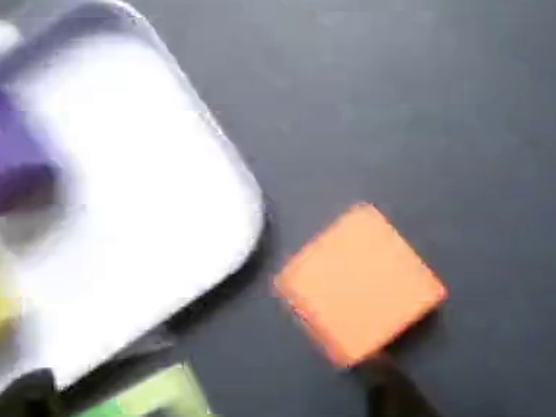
Checking: how far is the point at x=388, y=248 from the tray at pixel x=126, y=188?
8.0 centimeters
Determine whether the tray at pixel x=126, y=188 is positioned at a distance of less than 22 centimeters from the camera. (yes/no)
yes
Estimate, in the real 3D scene, the distance from the point at x=518, y=388 to the point at x=362, y=280.
6.8 centimeters
